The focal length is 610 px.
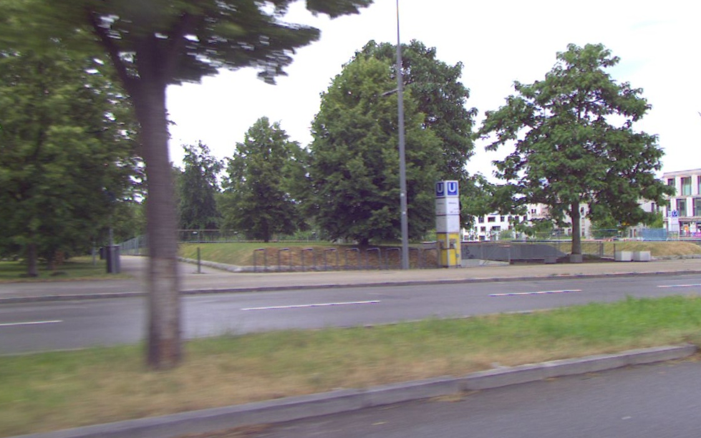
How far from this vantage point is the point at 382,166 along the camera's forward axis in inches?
1028

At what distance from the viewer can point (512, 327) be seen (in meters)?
8.12

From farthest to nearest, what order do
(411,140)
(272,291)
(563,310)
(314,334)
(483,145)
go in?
(483,145)
(411,140)
(272,291)
(563,310)
(314,334)

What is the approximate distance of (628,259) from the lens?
25883 mm

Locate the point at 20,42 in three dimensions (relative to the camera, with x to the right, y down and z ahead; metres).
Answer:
(-2.87, -1.47, 5.25)

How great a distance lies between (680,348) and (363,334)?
3.71 m

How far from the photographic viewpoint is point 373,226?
26.6 meters

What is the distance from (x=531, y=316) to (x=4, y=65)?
574 inches

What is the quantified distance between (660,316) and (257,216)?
112 feet

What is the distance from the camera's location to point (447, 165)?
138 ft

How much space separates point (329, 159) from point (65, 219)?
42.9 ft

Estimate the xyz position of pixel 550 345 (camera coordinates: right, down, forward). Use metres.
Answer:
(2.20, 1.34, 6.85)

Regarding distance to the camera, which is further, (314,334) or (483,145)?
(483,145)

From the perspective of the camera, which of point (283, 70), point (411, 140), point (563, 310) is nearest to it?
point (283, 70)

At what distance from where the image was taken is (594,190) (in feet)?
114

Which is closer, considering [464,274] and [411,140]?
[464,274]

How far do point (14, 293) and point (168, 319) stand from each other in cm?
825

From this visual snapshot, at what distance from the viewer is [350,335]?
7.20 m

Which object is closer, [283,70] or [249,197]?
[283,70]

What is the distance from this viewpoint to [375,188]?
1050 inches

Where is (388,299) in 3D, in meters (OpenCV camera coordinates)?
(0.75, 1.56, 12.43)

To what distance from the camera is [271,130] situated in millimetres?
43517

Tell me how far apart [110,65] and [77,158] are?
1249cm
